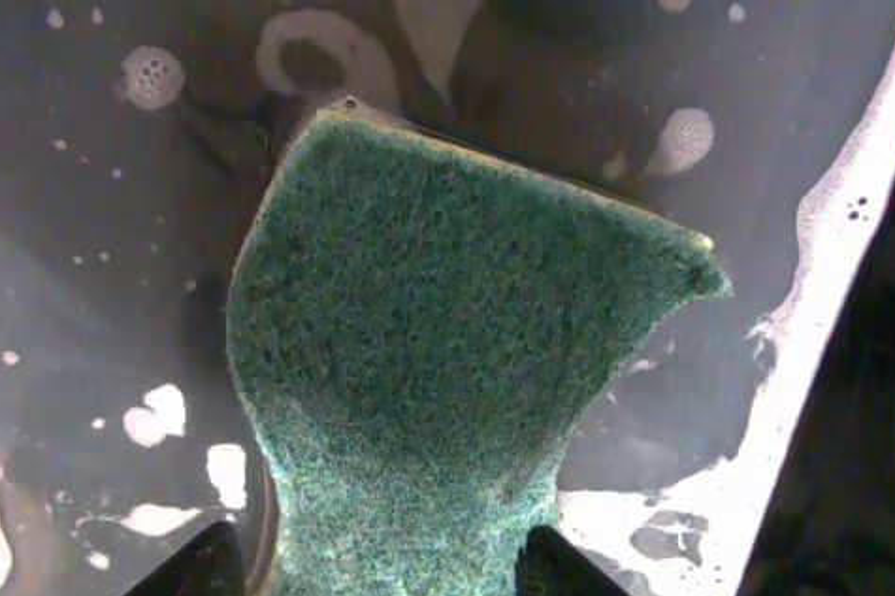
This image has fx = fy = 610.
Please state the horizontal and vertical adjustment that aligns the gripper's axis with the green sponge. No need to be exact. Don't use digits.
Right one millimetre and up forty-three millimetres
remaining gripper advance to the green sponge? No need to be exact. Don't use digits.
Seventeen millimetres
